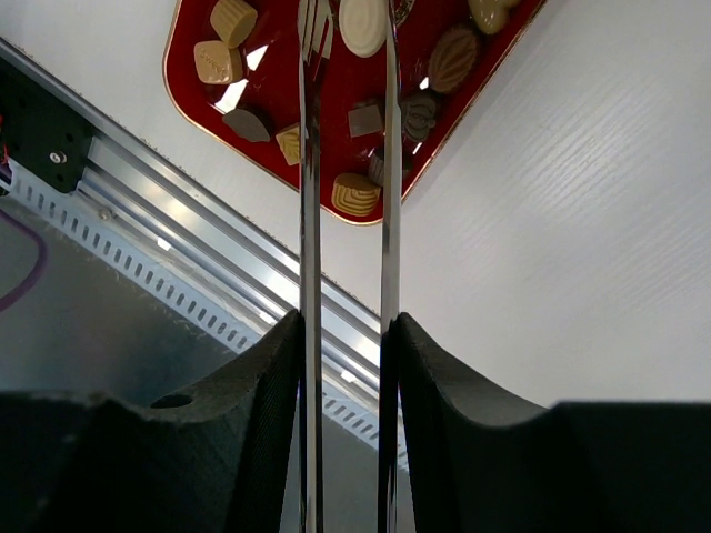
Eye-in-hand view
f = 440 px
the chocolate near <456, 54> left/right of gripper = Right.
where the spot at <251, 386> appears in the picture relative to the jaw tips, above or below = Below.
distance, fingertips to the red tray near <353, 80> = 16 cm.
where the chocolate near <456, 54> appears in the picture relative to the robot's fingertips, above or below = Above.
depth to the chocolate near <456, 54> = 22 cm.
